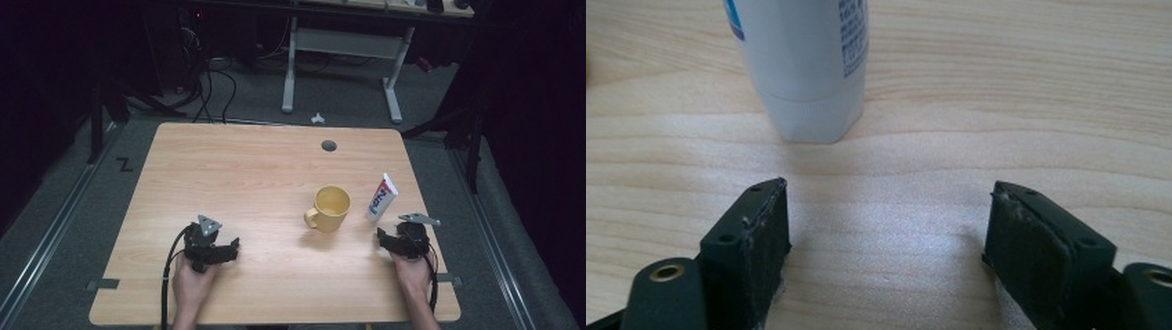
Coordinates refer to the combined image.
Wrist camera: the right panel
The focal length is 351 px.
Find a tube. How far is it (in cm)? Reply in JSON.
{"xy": [800, 65], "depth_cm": 8.9}
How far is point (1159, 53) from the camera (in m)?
0.15
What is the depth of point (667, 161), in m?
0.12
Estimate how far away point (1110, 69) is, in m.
0.14
